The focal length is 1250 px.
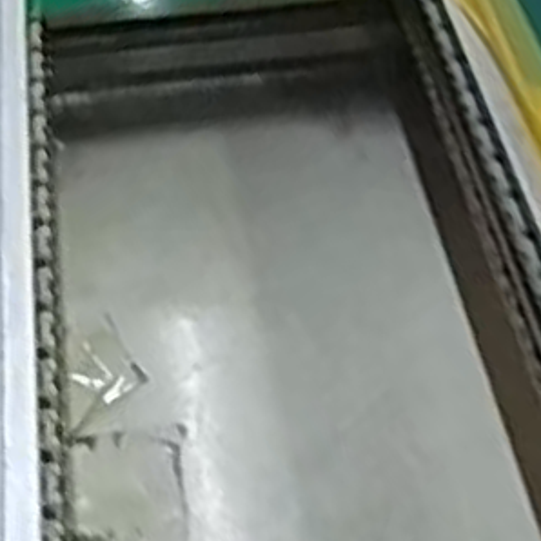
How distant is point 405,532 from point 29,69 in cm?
22.8

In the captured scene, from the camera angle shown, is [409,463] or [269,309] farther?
[269,309]

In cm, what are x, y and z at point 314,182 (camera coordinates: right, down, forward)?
(2.1, -4.2, 59.9)

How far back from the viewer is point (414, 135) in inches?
23.95

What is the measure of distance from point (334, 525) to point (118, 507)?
8.1 centimetres

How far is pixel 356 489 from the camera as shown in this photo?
0.484 meters

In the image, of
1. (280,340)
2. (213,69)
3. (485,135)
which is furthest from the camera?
(213,69)

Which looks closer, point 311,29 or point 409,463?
point 409,463

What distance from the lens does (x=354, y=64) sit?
24.01 inches

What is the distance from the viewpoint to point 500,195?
1.461 ft

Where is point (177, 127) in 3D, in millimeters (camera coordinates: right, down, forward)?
(-46, -70, 615)

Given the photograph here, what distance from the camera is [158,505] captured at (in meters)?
0.477

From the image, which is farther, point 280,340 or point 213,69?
point 213,69

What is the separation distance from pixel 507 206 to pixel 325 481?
12.9cm

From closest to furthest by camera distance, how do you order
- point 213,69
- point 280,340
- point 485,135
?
point 485,135, point 280,340, point 213,69

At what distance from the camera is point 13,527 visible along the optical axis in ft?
1.133

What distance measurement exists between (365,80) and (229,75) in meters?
0.067

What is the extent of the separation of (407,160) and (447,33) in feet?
0.376

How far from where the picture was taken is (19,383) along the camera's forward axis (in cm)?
37.7

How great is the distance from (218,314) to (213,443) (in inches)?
2.80

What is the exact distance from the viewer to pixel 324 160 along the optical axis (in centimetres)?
60.7

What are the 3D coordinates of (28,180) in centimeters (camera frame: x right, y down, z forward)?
(-8.6, -3.2, 43.9)

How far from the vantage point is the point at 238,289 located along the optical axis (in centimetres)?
55.8
